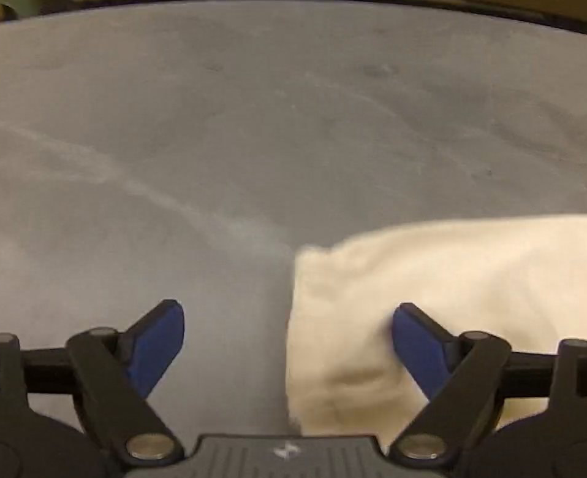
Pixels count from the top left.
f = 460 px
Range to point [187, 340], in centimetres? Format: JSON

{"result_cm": 19.2}

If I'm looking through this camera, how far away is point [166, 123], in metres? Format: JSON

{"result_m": 0.291}

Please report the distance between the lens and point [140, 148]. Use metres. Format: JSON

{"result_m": 0.274}

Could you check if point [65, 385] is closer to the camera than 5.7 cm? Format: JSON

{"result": false}

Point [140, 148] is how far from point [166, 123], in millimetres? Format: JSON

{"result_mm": 29}

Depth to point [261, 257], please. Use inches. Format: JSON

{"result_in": 8.8}

